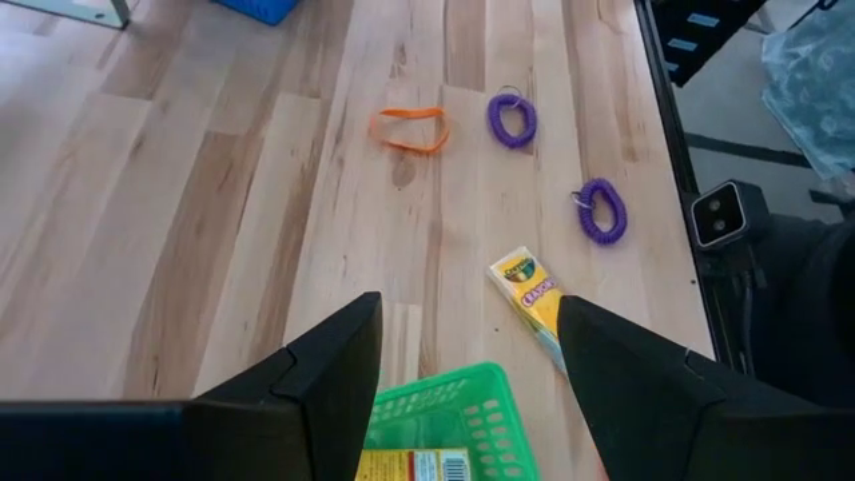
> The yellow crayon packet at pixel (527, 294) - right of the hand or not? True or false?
True.
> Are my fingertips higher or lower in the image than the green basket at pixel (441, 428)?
Higher.
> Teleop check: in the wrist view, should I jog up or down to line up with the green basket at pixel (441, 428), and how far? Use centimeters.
Down: 13.7 cm.
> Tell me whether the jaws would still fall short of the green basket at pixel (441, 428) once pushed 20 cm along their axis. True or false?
False.
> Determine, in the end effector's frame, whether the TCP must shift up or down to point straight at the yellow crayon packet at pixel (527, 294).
Down.
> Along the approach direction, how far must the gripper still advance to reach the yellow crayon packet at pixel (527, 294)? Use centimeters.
17.3 cm.
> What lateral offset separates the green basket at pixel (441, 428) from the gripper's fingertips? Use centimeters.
Left: 0.4 cm.
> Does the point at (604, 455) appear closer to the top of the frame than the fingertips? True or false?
False.
